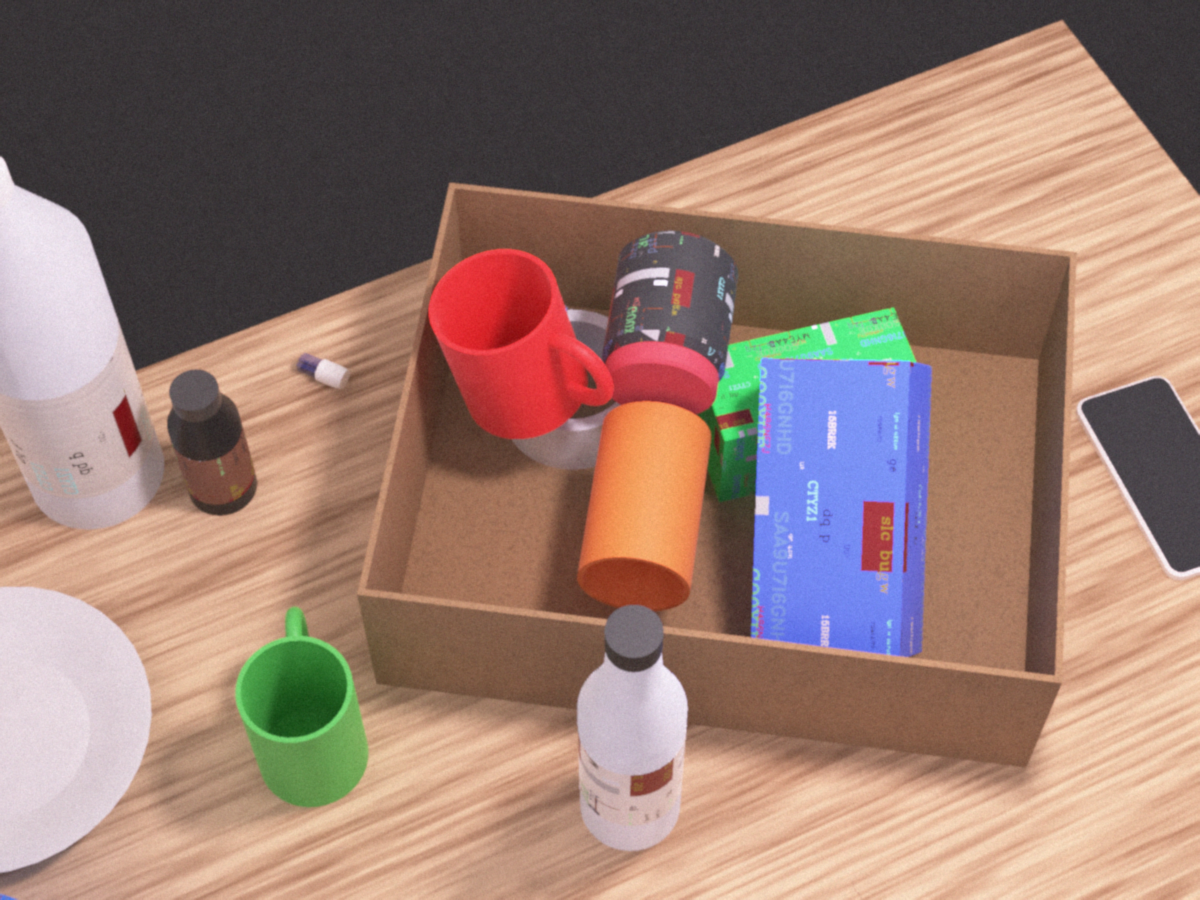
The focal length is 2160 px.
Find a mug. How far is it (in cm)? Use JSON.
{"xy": [526, 369], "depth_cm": 128.9}
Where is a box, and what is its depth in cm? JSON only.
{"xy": [842, 504], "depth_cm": 126.7}
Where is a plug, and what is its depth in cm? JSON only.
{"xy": [323, 370], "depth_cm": 143.8}
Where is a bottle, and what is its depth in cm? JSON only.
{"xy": [631, 736], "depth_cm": 114.8}
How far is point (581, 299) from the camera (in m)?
1.469
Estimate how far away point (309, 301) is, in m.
2.505
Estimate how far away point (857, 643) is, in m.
1.263
